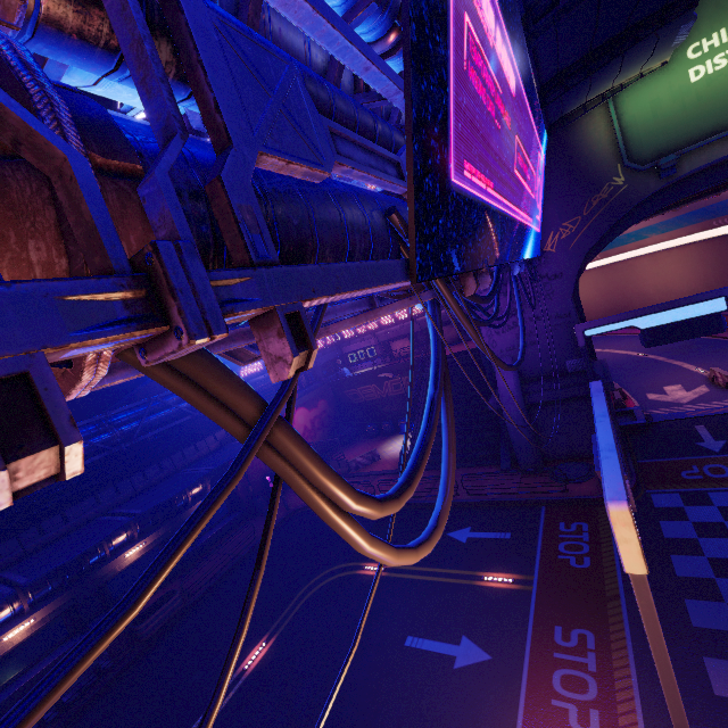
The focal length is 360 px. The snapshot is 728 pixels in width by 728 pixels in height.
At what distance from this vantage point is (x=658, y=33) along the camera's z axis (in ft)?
35.3

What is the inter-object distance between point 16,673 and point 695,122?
36.6m

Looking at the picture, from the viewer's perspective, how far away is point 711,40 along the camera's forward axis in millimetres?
13211

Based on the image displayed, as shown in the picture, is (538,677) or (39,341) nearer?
(39,341)

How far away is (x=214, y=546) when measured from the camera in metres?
24.0

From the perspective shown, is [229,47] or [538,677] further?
[538,677]

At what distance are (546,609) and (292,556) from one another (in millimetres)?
13023

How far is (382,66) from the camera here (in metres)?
3.82

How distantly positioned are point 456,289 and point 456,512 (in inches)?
661

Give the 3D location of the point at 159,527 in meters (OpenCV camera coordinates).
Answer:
(-12.28, 9.82, 21.89)

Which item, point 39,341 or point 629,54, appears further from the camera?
point 629,54

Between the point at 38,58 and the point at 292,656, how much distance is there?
17.0 m

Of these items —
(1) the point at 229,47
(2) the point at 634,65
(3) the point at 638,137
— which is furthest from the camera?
(3) the point at 638,137

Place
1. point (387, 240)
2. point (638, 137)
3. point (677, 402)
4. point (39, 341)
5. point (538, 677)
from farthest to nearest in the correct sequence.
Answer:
point (677, 402)
point (638, 137)
point (538, 677)
point (387, 240)
point (39, 341)

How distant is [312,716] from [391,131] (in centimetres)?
1534

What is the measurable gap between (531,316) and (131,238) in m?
20.1

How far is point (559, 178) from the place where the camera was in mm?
16953

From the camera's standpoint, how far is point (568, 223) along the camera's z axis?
17.2 metres

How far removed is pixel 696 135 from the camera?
14.0 m

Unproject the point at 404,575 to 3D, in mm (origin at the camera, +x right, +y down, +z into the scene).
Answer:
(1737, 9076, 15656)

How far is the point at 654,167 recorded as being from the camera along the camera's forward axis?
15297 mm

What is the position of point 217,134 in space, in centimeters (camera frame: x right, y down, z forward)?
(-71, -112, 177)

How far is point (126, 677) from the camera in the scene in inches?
607
